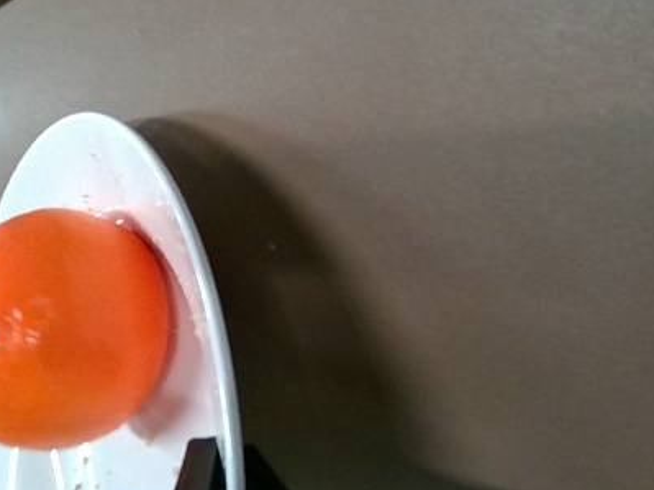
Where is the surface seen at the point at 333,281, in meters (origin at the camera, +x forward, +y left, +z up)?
(0.154, -0.001, -0.009)

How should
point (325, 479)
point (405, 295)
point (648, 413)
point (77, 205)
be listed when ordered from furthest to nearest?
point (77, 205)
point (325, 479)
point (405, 295)
point (648, 413)

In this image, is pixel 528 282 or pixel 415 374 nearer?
pixel 528 282

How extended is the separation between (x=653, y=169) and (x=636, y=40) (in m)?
0.019

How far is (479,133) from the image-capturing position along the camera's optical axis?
0.119m

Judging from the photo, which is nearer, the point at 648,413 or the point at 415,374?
the point at 648,413

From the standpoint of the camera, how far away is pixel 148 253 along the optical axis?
20.0 cm

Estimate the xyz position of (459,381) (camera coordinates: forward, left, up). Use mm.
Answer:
(133, -27, -28)

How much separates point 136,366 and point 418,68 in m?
0.124

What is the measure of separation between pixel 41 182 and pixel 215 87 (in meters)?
0.094

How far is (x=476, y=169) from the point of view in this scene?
0.121m

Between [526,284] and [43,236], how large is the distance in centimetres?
13.7

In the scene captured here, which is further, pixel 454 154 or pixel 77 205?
pixel 77 205

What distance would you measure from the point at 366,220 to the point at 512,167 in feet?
0.122

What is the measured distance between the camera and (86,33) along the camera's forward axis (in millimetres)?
220

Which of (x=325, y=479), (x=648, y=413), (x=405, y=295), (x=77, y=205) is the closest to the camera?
(x=648, y=413)

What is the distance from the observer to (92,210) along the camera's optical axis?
0.728 feet

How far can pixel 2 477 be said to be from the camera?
28.2 centimetres

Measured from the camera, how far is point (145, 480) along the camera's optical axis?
22.5cm

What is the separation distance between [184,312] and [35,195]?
0.085m

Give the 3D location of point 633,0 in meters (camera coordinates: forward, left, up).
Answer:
(0.097, -0.045, 0.036)

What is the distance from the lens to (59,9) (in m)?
0.231

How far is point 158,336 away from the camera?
0.196 m
